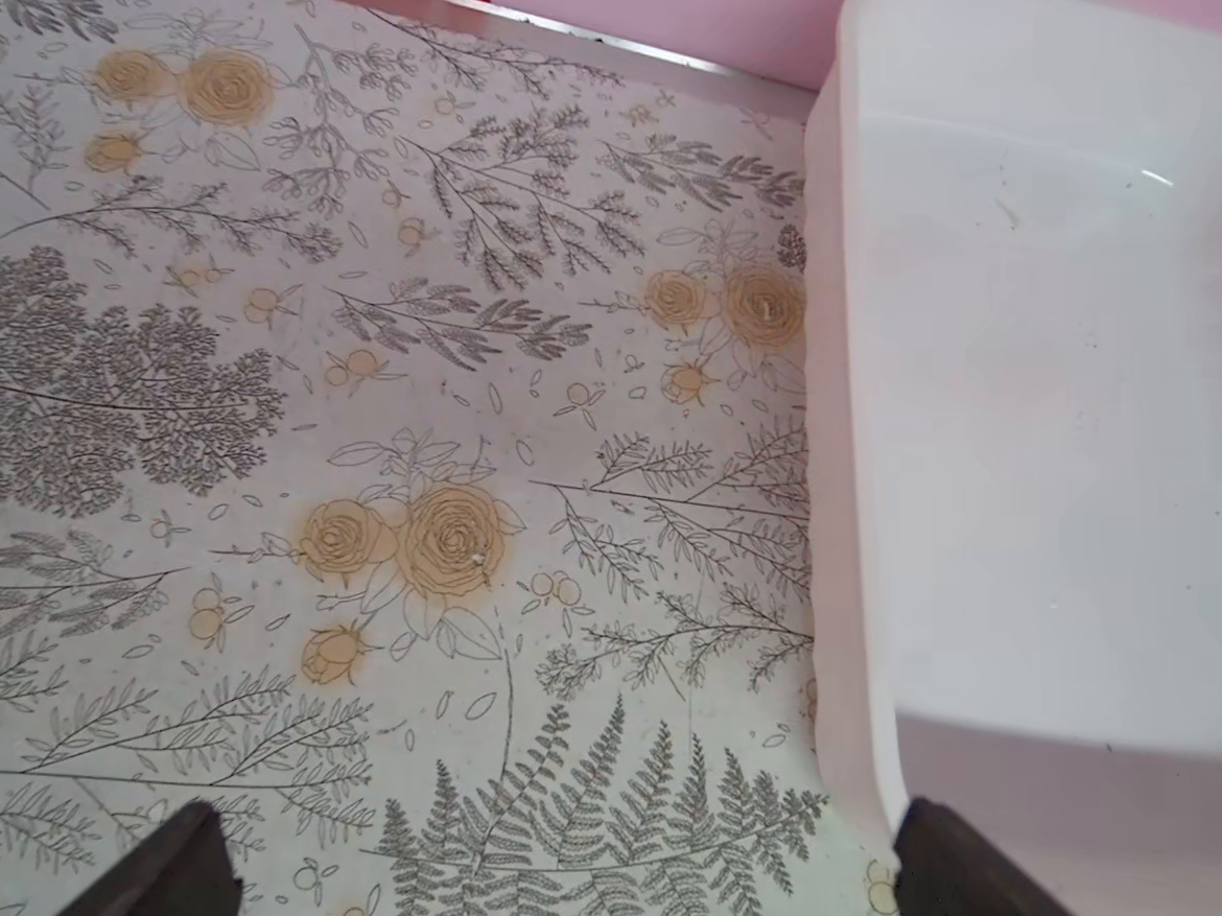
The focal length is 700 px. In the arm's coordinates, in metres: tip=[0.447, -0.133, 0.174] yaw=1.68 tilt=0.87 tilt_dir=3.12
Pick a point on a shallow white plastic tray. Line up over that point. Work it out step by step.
Shallow white plastic tray: at (1179, 631)
Spot straight below the gripper: (498, 770)
Error right in the image: about 0.279 m
Error up in the image: about 0.048 m
Image right, in the arm's axes = (cos(yaw), sin(yaw)) = (cos(1.68), sin(1.68)) = (-0.109, 0.994)
Image up, in the arm's axes = (-sin(yaw), cos(yaw)) = (-0.994, -0.109)
Move = error right * image right + error up * image up = 0.279 * (-0.109, 0.994) + 0.048 * (-0.994, -0.109) = (-0.078, 0.272) m
Target = tip + move = (0.447, -0.133) + (-0.078, 0.272) = (0.369, 0.139) m
Distance to move = sqrt((-0.078)^2 + 0.272^2) = 0.283 m
Lined up to begin with (within 0.02 m)? 0.283 >= 0.02, so no
